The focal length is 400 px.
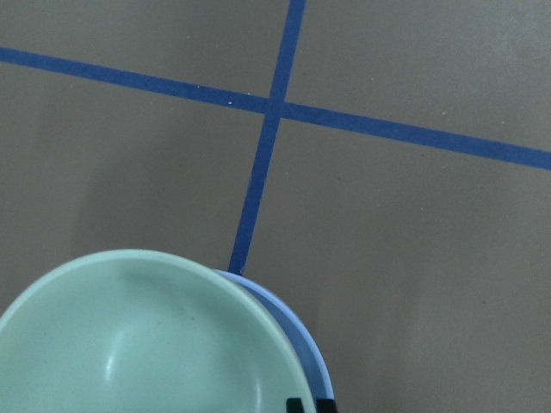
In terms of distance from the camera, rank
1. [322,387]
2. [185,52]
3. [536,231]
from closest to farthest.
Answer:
[322,387]
[536,231]
[185,52]

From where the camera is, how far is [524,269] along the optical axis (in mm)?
220

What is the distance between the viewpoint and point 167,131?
0.26 meters

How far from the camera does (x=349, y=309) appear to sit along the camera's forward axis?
234mm

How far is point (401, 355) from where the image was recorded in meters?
0.23

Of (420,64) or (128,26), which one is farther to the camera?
(128,26)

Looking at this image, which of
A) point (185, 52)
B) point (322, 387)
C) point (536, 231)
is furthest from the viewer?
point (185, 52)

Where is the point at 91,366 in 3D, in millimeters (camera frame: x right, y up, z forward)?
(-90, -79, 193)

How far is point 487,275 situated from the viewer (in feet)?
0.73

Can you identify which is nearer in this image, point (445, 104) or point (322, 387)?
point (322, 387)

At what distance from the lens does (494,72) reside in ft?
0.74

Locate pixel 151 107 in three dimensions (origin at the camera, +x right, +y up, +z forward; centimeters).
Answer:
(-8.1, 6.3, 25.7)

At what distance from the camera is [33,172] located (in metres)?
0.27

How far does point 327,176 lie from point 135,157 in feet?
0.41

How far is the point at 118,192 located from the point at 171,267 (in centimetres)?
10.8

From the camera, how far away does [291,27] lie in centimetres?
24.4

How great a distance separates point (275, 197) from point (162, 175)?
7.5 centimetres

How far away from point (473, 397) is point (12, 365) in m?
0.24

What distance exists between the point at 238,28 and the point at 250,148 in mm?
76

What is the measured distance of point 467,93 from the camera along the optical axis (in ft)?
0.74

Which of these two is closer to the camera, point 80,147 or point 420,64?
point 420,64

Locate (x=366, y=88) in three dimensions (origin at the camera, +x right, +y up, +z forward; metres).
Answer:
(0.054, 0.070, 0.236)

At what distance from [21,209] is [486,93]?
0.30 metres
